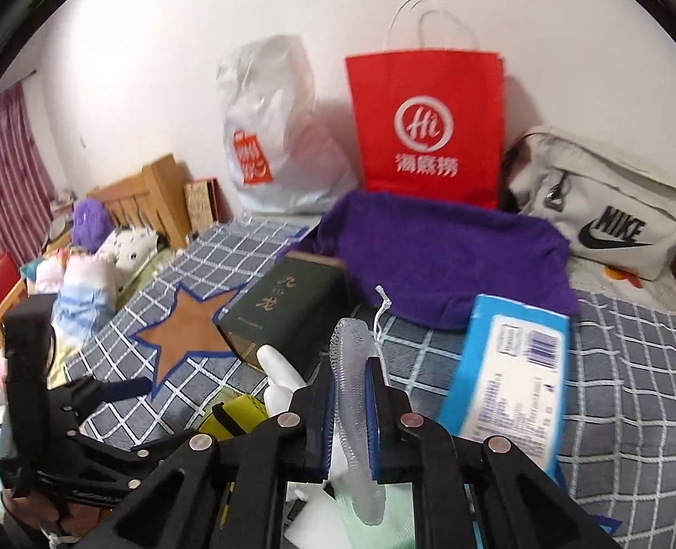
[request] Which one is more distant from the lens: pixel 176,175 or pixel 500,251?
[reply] pixel 176,175
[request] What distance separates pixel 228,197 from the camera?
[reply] 33.0 inches
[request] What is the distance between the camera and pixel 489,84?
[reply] 10.8 inches
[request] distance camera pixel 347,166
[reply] 18.8 inches
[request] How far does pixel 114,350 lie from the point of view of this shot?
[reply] 12.1 inches
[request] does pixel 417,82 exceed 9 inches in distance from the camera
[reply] yes
